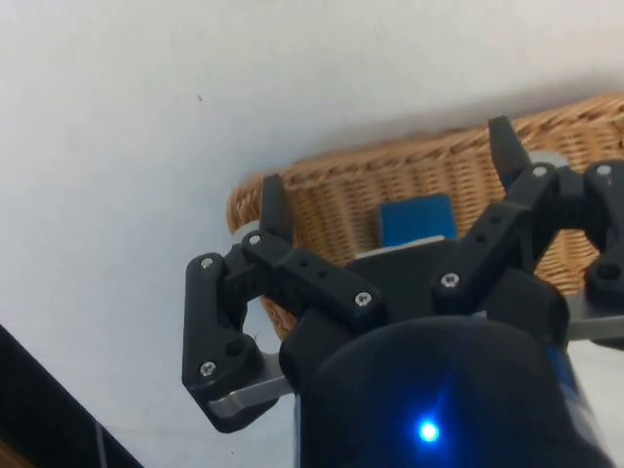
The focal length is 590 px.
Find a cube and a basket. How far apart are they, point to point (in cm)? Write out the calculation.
Cube: pixel (418, 217), depth ≈ 41.8 cm
Basket: pixel (322, 204), depth ≈ 44.4 cm
Difference across the image ≈ 6.9 cm
Depth difference = 44.4 - 41.8 = 2.6 cm
Distance = √(difference across the image² + depth difference²) = √(6.9² + 2.6²) = 7.4 cm
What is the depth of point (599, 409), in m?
0.607
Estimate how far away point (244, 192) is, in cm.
38.1
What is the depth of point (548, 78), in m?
0.384
